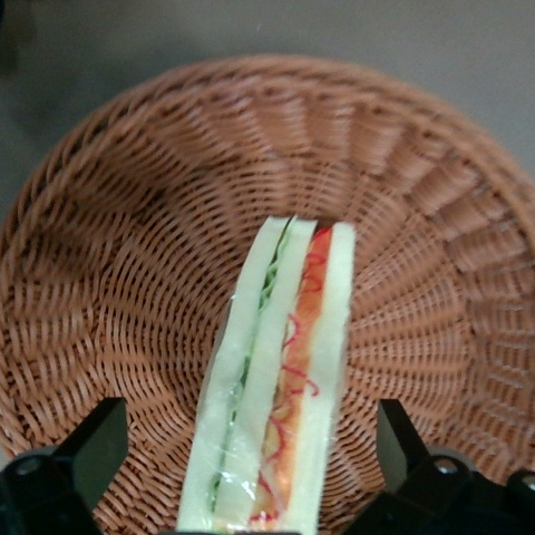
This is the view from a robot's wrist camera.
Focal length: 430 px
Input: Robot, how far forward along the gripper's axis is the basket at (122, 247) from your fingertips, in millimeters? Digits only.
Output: 90
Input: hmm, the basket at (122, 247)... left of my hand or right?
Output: left
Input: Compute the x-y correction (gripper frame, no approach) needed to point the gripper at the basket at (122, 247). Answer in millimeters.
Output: left 82, up 53
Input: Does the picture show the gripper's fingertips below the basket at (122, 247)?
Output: yes
